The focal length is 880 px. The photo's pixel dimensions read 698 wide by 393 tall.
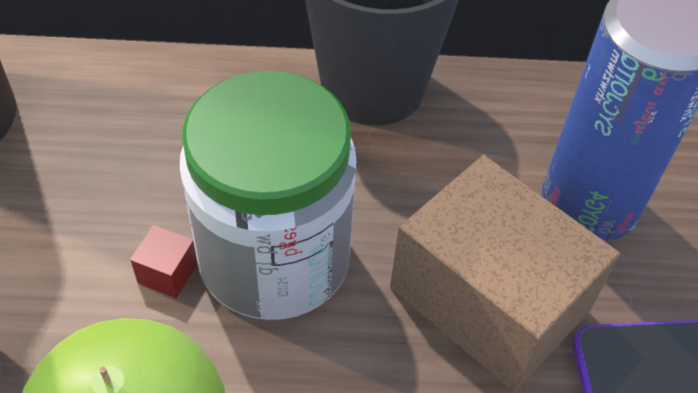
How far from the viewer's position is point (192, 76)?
522 mm

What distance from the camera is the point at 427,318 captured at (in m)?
0.429

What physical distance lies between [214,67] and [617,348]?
0.915ft

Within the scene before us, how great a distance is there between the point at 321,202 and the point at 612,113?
0.134 meters

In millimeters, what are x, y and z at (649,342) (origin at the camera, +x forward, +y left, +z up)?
(418, -143, -70)

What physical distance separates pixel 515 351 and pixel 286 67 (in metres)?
0.232

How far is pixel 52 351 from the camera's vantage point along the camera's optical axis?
0.344 metres

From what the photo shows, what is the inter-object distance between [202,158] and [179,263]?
83 millimetres

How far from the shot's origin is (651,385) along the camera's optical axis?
15.94 inches

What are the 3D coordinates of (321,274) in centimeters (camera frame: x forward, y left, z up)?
(40.3, 1.3, -3.6)

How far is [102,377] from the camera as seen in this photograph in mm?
319

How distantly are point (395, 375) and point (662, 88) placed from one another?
175 mm

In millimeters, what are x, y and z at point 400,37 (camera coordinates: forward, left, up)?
(436, -25, 79)

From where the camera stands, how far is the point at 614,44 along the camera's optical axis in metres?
0.365

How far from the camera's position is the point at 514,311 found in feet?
1.221

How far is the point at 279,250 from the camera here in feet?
1.221

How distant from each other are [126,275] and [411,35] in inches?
7.32

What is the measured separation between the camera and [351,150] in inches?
15.14
